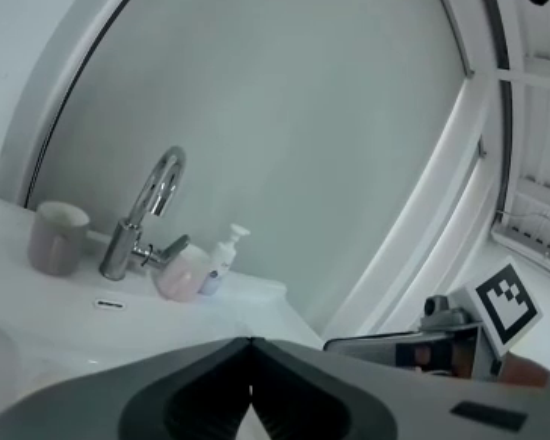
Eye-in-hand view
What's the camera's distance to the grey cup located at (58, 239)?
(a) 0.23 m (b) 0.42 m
a
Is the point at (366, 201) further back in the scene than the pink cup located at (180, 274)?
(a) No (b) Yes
b
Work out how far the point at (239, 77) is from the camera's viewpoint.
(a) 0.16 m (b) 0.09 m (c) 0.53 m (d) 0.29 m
c
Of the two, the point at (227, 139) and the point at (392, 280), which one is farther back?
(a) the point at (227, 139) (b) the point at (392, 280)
b
